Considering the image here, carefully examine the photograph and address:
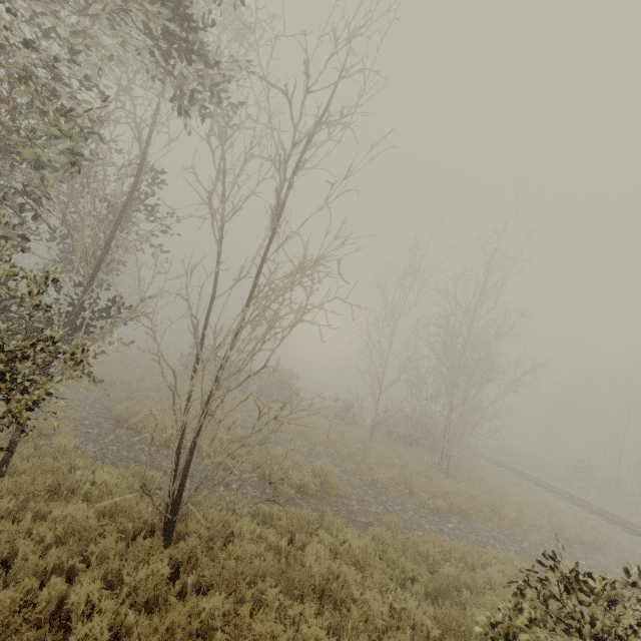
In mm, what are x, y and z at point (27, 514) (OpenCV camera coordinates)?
(-5209, 3446, 5699)

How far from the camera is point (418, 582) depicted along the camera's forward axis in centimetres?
693

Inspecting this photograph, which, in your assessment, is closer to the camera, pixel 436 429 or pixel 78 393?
pixel 78 393

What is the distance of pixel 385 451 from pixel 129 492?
52.8 feet

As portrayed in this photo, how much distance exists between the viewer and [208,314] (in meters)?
7.23

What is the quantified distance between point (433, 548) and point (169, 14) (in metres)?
11.8

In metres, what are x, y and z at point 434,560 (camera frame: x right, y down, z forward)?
(2.89, 6.10, 8.16)

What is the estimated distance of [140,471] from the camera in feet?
26.2

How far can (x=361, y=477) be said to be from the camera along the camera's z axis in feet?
47.1

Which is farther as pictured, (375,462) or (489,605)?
(375,462)

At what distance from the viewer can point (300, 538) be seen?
7297 mm

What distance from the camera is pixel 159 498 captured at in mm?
7773

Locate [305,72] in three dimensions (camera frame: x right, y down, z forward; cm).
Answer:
(-23, -400, 517)

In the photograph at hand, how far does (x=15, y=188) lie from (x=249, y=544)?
7266mm

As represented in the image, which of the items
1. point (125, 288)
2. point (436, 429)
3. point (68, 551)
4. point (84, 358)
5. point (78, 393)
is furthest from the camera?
point (125, 288)

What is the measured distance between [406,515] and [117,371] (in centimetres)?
1992

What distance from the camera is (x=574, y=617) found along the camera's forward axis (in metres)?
3.78

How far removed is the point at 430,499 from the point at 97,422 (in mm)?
13660

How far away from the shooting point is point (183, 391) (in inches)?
872

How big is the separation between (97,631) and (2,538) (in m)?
2.39

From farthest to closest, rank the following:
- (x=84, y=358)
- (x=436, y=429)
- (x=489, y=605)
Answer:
(x=436, y=429) > (x=489, y=605) > (x=84, y=358)

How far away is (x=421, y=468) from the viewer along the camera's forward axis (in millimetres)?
17688

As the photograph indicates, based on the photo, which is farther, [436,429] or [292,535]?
[436,429]
